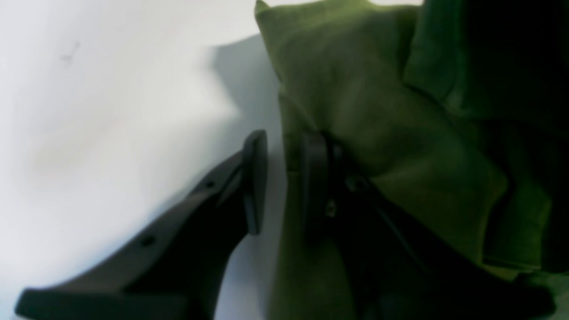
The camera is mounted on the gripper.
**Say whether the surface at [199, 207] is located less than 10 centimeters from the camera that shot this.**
Yes

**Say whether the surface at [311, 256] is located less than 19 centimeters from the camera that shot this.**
Yes

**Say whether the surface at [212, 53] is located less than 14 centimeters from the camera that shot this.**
Yes

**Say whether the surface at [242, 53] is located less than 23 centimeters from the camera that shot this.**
Yes

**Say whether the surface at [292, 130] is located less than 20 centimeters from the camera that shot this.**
Yes

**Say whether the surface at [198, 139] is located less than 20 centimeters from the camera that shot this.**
Yes

